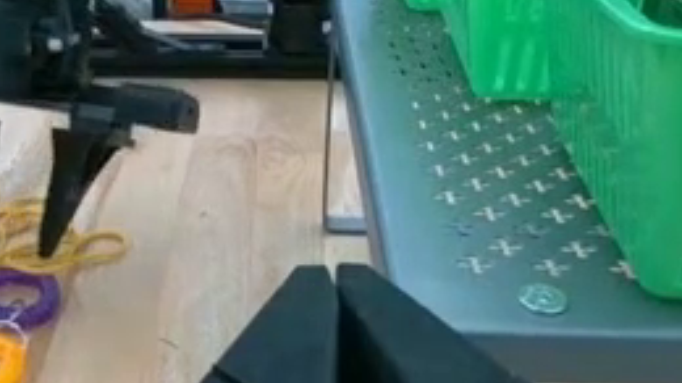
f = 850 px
Question: Are the camera and the spot at (x=127, y=318) separated by more than 0.91 meters? Reply YES or NO.
Answer: NO

Question: Tell me how far into the scene the spot at (x=287, y=242) sits, measured from the camera. I need it in meters.
Answer: 0.499 meters

Question: Depth to the spot at (x=643, y=234), please. I need it in meters.
Answer: 0.170 meters

Question: Distance of the spot at (x=342, y=321) from the lens? I need it in meters.
Answer: 0.090 meters

Question: 0.12 meters: is the spot at (x=507, y=182) farther than that from the camera? Reply YES or NO.
Answer: YES

Question: How far from the camera would you say the spot at (x=586, y=274) is? I need it in meters.
Answer: 0.183 meters

Question: Guess how far the spot at (x=389, y=221) is from the lens. I need it in meters.
Answer: 0.204 meters

